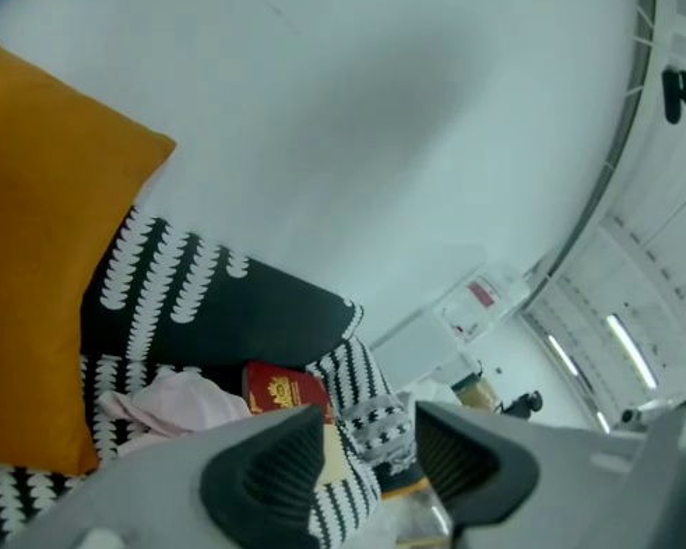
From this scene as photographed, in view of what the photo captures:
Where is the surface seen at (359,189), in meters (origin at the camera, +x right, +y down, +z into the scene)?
(0.037, -0.198, 0.478)

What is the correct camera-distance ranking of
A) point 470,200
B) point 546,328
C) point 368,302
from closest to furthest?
point 470,200 → point 368,302 → point 546,328

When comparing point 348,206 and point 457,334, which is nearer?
point 348,206

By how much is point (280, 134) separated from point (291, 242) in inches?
9.18

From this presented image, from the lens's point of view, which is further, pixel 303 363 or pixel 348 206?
pixel 303 363

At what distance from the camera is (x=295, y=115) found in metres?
0.32

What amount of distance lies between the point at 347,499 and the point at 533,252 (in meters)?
2.17

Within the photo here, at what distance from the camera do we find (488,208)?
0.74m

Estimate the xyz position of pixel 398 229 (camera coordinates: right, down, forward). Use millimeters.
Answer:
(167, -138, 625)

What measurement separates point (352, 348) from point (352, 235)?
1.407 feet

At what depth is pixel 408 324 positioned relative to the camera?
1.10 metres

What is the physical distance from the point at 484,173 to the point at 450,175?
0.17m

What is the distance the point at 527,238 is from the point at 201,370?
1.87 meters

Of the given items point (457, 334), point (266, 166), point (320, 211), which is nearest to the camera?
point (266, 166)

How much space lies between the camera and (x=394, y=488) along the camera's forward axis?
0.46 meters

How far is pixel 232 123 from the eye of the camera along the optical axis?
286mm

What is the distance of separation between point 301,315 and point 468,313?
2.823 feet

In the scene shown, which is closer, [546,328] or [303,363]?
[303,363]

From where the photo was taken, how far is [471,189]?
2.044ft

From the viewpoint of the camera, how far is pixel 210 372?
0.47 metres

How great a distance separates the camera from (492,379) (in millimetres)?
5248

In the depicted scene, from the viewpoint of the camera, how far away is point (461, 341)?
93.1 centimetres

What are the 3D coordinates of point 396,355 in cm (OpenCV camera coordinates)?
(29.1, 44.4, 107.6)
